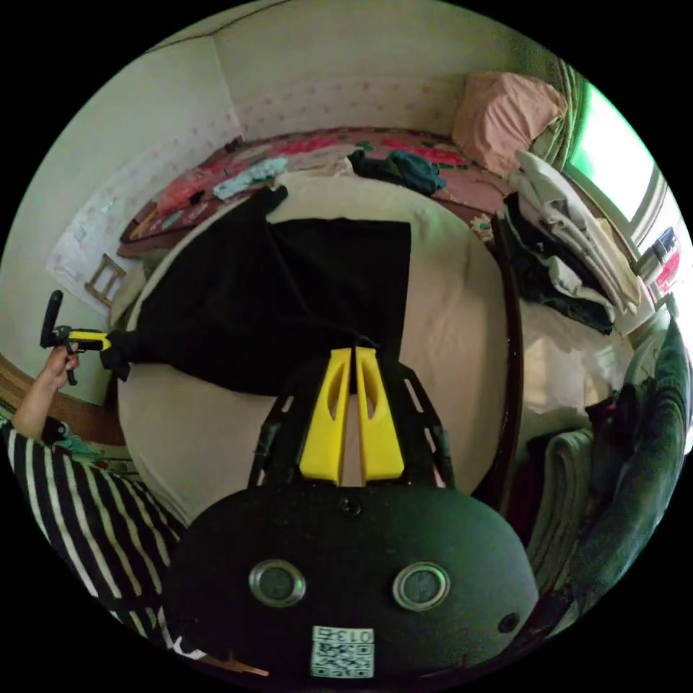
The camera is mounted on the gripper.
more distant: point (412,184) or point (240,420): point (412,184)
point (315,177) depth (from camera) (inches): 25.7
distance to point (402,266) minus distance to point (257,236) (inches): -3.4
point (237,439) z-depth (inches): 12.8
